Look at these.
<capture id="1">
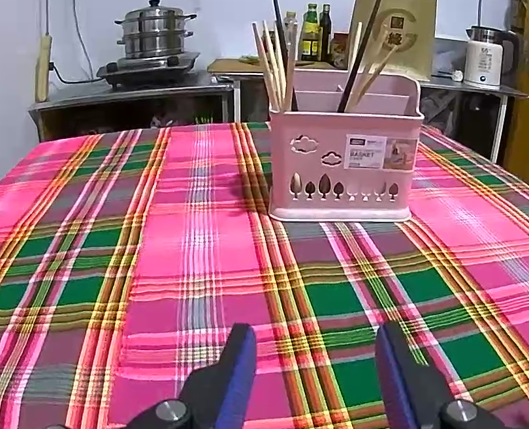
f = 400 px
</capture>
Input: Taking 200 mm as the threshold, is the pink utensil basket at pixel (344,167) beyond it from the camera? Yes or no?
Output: Yes
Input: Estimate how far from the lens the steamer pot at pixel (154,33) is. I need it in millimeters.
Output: 1296 mm
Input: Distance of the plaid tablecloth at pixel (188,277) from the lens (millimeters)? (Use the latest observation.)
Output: 315 mm
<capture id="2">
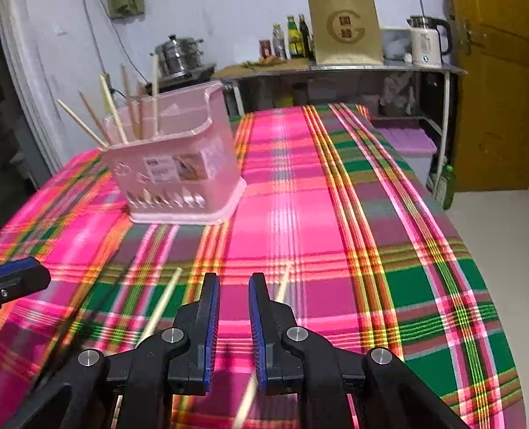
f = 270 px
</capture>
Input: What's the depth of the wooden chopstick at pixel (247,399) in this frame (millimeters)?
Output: 149 mm
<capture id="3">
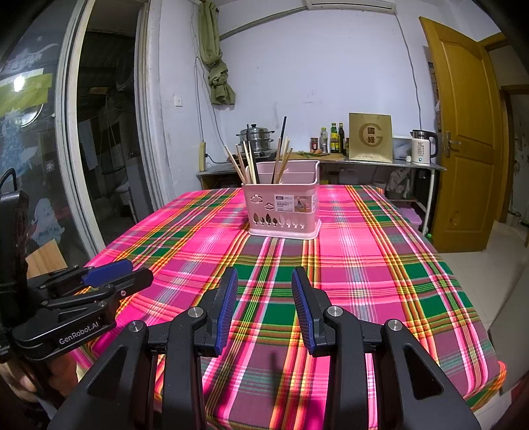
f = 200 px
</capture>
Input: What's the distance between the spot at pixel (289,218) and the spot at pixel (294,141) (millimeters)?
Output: 1446 mm
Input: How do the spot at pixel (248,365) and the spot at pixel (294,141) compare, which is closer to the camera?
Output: The spot at pixel (248,365)
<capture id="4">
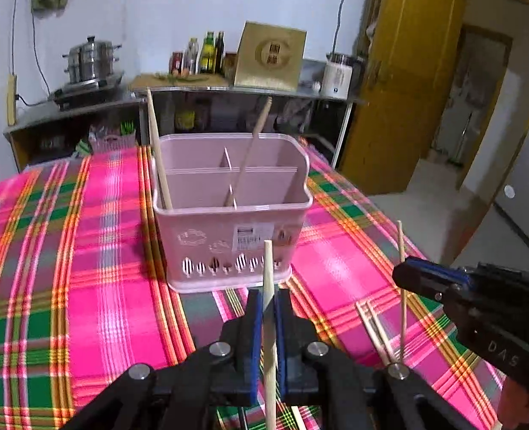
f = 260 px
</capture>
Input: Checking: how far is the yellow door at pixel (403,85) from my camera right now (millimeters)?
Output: 1352 mm
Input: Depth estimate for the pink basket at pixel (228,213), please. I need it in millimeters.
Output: 219 mm
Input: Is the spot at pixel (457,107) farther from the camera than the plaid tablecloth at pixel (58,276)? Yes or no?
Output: Yes
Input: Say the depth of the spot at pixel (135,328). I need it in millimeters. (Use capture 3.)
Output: 62 mm
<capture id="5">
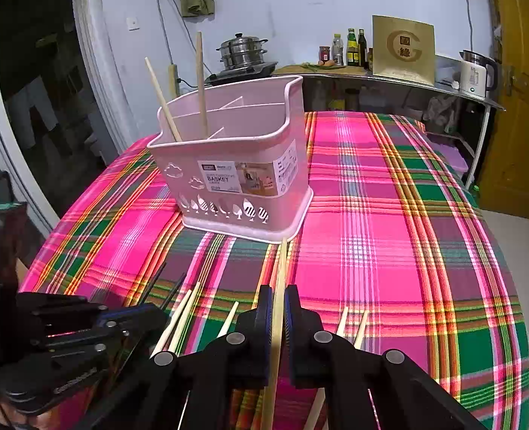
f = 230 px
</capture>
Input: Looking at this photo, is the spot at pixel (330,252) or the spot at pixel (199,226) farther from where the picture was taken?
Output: The spot at pixel (199,226)
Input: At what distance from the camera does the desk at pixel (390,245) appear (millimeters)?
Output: 195 mm
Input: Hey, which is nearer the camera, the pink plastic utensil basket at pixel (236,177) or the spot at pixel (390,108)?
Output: The pink plastic utensil basket at pixel (236,177)
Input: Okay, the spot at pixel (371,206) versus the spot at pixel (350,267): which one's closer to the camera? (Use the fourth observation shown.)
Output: The spot at pixel (350,267)
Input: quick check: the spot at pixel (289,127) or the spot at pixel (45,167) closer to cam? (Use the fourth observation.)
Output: The spot at pixel (45,167)
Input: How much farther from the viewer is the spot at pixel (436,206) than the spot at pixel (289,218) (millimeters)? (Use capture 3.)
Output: 700 mm
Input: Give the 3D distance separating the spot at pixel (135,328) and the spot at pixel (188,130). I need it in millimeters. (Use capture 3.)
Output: 1547 mm
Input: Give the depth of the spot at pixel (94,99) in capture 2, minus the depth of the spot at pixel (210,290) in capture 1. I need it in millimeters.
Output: 828 mm
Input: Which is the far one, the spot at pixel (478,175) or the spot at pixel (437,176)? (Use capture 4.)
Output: The spot at pixel (437,176)
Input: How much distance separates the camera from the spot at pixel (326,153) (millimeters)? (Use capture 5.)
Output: 344 mm
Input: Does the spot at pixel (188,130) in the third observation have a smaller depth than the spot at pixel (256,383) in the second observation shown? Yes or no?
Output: No
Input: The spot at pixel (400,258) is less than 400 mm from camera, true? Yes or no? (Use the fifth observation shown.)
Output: Yes
